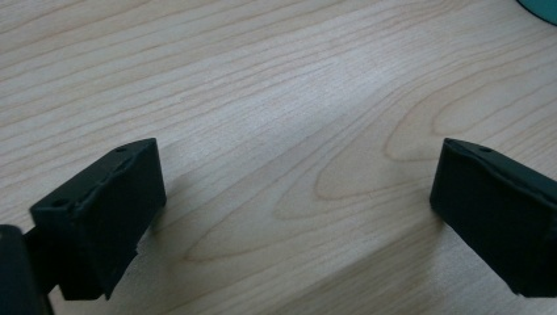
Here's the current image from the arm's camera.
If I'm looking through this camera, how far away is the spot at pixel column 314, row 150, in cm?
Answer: 11.1 cm, roughly.
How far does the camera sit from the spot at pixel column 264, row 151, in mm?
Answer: The spot at pixel column 264, row 151 sits about 110 mm away.
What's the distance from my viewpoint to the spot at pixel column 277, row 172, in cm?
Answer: The spot at pixel column 277, row 172 sits about 10.8 cm away.
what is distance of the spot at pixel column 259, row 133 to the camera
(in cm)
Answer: That's 11.3 cm.
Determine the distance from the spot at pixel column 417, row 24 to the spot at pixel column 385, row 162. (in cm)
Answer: About 7.3 cm apart.
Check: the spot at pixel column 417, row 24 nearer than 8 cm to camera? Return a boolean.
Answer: false
